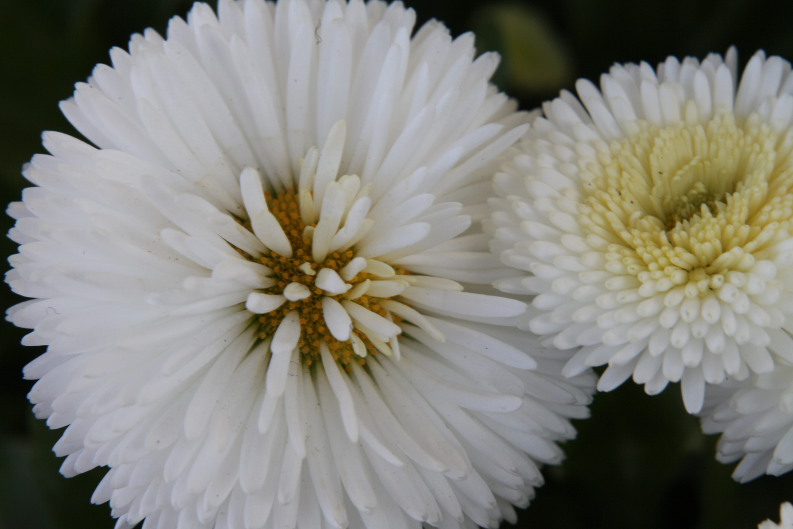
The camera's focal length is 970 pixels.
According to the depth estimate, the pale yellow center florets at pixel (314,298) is 0.077 metres from the camera.
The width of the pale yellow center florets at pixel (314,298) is 0.015 metres.
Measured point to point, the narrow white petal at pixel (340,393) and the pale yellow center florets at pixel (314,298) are 0.009 metres apart.
